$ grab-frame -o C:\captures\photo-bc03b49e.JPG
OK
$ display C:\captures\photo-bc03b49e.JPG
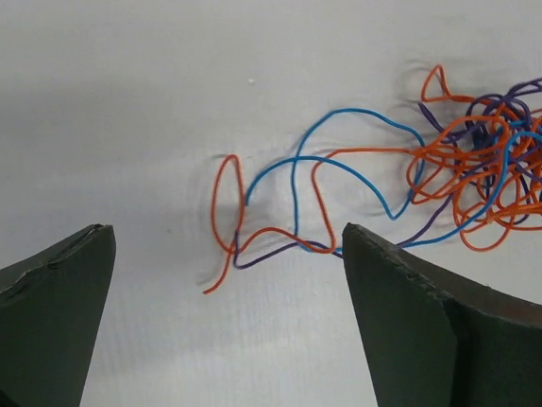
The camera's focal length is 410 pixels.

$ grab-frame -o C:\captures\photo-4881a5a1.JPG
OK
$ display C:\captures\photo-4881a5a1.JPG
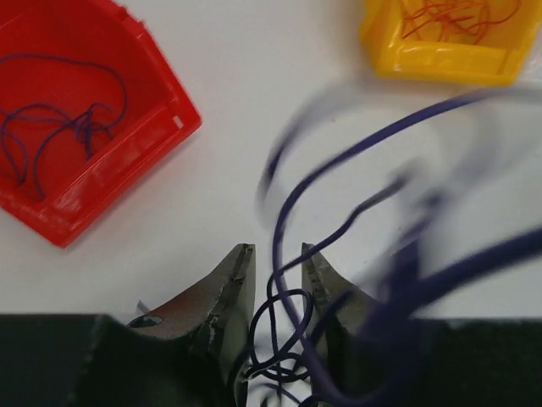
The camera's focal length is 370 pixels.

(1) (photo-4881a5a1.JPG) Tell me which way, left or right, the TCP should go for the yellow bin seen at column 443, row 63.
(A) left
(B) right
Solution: (B)
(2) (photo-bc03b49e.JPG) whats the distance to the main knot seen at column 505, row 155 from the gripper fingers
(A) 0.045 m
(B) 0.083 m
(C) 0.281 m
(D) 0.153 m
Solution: (D)
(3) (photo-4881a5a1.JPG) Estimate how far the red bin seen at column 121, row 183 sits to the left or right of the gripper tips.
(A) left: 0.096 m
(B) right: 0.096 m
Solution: (A)
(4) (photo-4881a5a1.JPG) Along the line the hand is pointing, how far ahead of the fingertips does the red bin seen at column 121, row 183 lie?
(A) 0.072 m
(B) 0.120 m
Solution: (A)
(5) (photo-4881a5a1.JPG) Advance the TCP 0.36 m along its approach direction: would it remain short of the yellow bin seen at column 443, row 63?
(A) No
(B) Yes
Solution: (A)
